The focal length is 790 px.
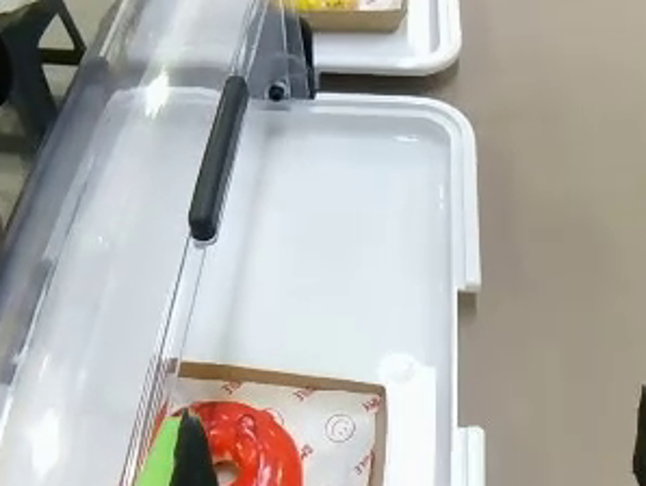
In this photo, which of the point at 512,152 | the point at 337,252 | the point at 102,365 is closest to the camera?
the point at 102,365

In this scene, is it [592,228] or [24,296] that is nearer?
[24,296]

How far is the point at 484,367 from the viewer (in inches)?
19.55

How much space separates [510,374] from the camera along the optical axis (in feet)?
1.618

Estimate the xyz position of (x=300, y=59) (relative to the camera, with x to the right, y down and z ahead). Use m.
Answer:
(-0.018, -0.138, 0.584)

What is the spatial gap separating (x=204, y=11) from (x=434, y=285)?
0.773ft

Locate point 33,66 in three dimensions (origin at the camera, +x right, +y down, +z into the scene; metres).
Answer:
(-0.654, -0.388, 1.655)

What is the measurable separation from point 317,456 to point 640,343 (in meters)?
0.230

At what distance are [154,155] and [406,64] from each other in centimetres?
31.8

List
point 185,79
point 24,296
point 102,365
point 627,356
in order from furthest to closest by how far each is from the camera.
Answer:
point 627,356, point 185,79, point 24,296, point 102,365

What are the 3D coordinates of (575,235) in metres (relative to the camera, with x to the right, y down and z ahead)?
(0.186, -0.004, 0.559)

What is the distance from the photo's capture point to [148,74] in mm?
419

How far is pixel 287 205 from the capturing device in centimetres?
57.9

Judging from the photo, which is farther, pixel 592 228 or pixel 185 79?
pixel 592 228

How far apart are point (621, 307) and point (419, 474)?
19.0 cm

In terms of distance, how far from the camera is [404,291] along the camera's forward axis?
1.734 feet

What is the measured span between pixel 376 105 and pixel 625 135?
0.697ft

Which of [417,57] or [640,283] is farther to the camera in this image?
[417,57]

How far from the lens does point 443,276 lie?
0.531m

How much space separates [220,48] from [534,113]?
32.6 cm

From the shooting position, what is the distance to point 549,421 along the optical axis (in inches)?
18.55

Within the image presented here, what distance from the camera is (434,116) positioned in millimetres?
603

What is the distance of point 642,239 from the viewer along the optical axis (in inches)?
21.78
